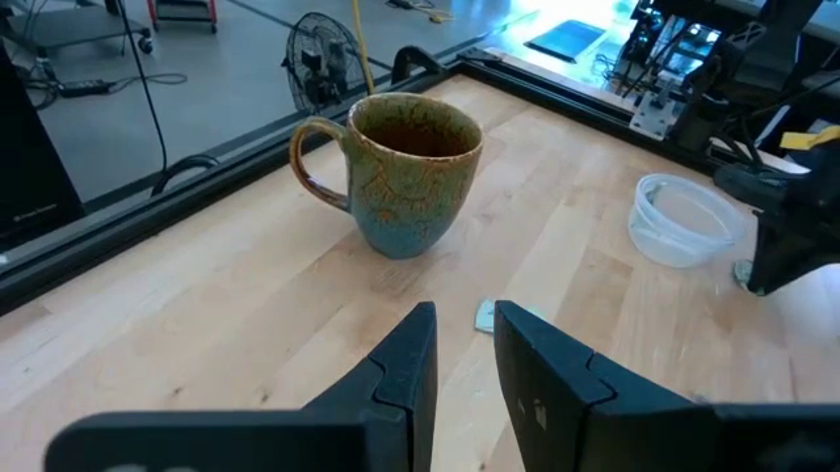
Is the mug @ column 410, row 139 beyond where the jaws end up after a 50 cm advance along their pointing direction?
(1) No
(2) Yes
(1) No
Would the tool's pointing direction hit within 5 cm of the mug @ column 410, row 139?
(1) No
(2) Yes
(2) Yes
